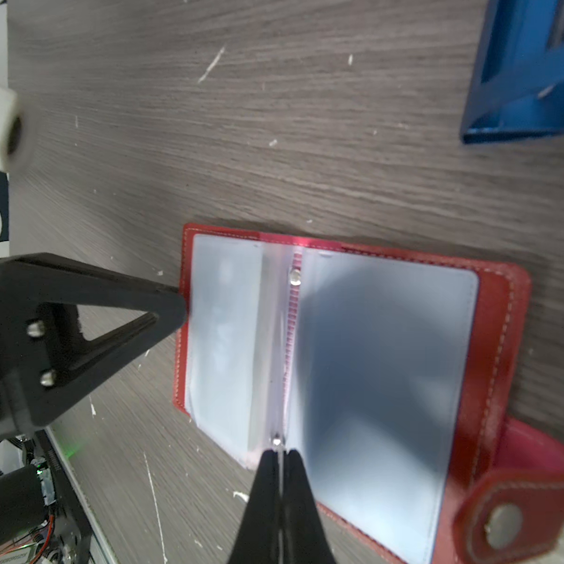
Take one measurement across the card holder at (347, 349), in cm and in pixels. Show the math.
Physical span ≈ 9.8 cm
Edge pixels: (360, 536), (397, 249)
Span in pixels = √((397 − 360)² + (536 − 249)²) = 289 px
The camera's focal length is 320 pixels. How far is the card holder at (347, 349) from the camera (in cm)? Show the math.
Depth = focal length × physical span ÷ span in pixels = 320 × 9.8 ÷ 289 = 10.9 cm
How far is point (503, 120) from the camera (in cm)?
7.6
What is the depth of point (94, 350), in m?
0.152
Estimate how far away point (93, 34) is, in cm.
24.1
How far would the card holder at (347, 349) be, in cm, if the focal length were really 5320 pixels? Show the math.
Depth = focal length × physical span ÷ span in pixels = 5320 × 9.8 ÷ 289 = 180.4 cm
